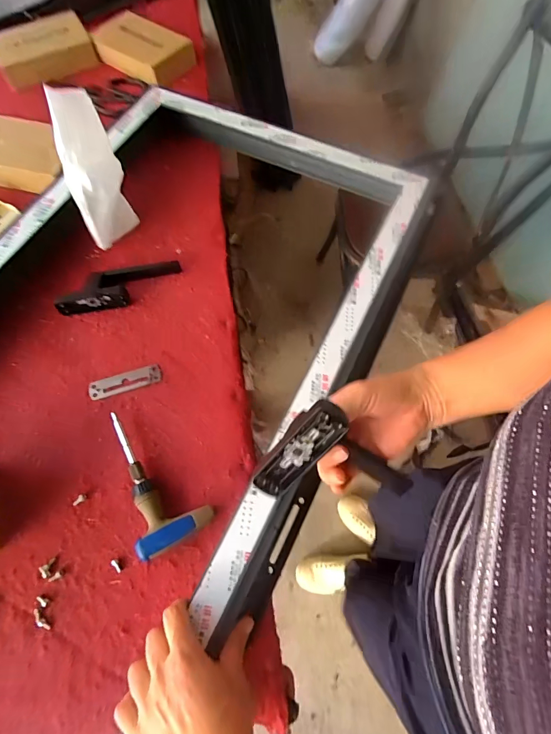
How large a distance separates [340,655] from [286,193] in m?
1.912

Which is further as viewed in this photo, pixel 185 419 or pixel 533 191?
pixel 533 191

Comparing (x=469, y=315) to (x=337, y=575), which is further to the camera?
(x=469, y=315)

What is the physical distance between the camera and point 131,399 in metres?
0.508

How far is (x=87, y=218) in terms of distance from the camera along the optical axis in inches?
22.64

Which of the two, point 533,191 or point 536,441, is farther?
point 533,191

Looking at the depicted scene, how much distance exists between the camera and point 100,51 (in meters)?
0.827

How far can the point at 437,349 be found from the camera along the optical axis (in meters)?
1.409

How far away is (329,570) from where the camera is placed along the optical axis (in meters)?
1.074

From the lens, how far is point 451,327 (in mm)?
1485

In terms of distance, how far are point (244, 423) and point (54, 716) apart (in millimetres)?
358

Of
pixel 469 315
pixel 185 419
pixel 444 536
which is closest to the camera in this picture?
pixel 444 536

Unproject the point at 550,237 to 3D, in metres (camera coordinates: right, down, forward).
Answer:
(0.953, -0.450, 1.303)

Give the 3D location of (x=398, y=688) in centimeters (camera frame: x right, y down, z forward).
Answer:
(15.2, 39.8, 46.1)

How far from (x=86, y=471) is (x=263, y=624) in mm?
277

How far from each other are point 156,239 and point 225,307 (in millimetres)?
180

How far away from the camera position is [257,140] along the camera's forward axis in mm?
660

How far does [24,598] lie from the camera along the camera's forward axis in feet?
1.381

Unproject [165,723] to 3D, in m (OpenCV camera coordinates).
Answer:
(-0.085, 0.276, 0.289)

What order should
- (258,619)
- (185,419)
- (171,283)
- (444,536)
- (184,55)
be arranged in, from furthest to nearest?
1. (184,55)
2. (171,283)
3. (185,419)
4. (258,619)
5. (444,536)

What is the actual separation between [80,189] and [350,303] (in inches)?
17.00

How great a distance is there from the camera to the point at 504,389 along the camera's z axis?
0.341 metres

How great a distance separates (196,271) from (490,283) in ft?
4.658
